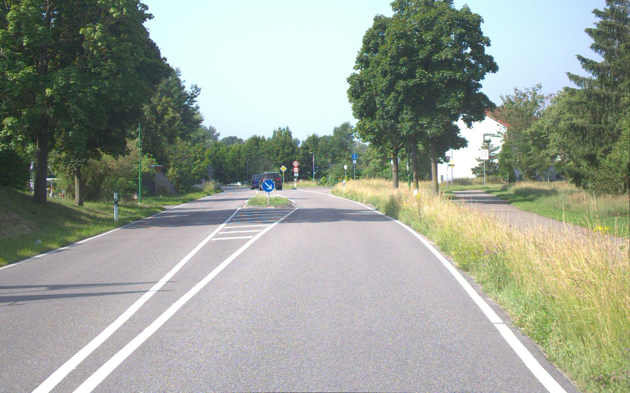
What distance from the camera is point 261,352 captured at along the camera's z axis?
379 inches

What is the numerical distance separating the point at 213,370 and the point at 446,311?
461 cm

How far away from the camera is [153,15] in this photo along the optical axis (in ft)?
119

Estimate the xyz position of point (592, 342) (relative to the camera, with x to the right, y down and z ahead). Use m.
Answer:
(2.28, 1.22, 9.16)

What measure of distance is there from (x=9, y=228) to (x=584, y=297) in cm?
2216

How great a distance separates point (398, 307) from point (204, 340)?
339cm

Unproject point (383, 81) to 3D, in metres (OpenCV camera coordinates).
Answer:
(3.30, -5.15, 52.49)

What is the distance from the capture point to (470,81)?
172 ft

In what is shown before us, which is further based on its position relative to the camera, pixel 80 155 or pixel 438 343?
pixel 80 155

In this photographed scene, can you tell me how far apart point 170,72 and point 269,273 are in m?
23.7

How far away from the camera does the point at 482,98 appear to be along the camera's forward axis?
52217mm

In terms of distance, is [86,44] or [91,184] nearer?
[86,44]

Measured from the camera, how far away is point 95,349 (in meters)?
9.70

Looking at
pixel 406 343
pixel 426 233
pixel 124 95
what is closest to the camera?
pixel 406 343

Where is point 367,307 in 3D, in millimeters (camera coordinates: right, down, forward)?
(625, 1310, 12917)

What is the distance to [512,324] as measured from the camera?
11.7 m

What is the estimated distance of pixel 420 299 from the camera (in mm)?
13850

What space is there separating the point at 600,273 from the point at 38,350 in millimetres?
5128

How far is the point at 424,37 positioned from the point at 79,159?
16.6 metres

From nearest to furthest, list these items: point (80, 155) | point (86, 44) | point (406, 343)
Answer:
point (406, 343)
point (86, 44)
point (80, 155)

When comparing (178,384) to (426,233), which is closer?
(178,384)

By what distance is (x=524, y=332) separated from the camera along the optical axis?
11.0m

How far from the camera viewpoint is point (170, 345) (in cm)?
994
